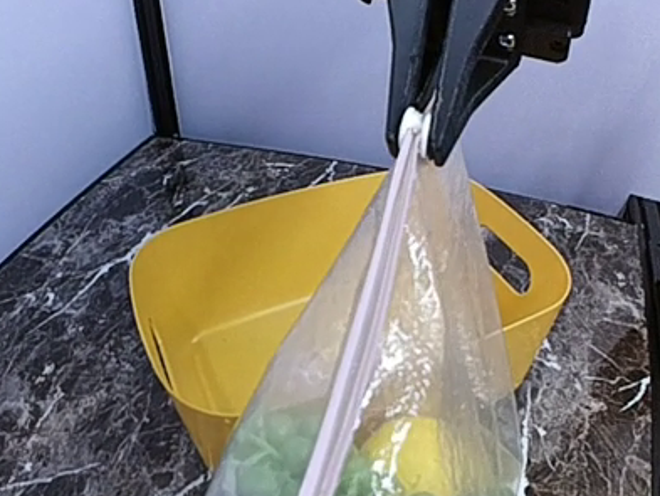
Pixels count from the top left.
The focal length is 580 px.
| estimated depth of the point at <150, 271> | 436 millimetres |
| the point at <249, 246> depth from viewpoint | 496 millimetres |
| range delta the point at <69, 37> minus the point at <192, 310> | 187 millimetres |
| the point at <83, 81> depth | 725 millimetres |
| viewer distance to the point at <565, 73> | 692 millimetres |
